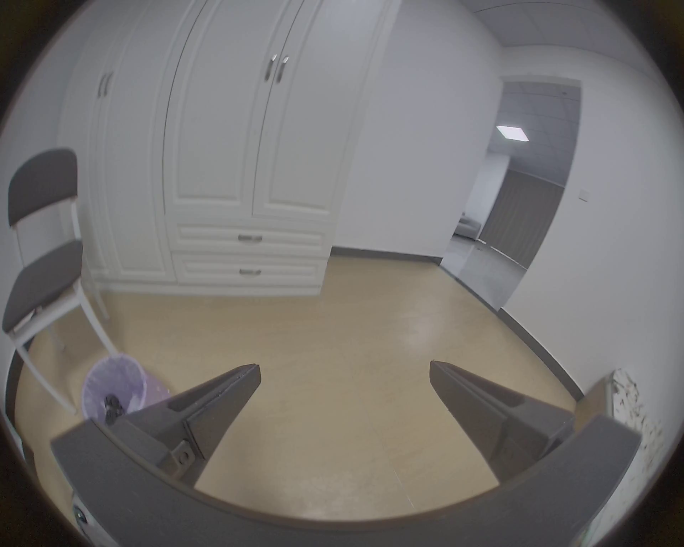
point (174, 272) depth estimate (centimeters): 72.6
direct distance point (493, 343)–point (506, 227) (centimeters): 536.1
depth to point (199, 235) (centimeters): 68.5
